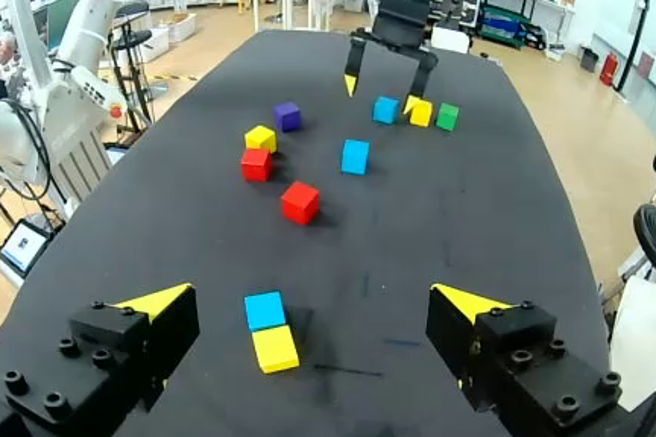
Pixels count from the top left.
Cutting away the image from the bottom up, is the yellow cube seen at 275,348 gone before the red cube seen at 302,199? yes
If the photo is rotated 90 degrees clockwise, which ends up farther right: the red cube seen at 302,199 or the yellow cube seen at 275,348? the red cube
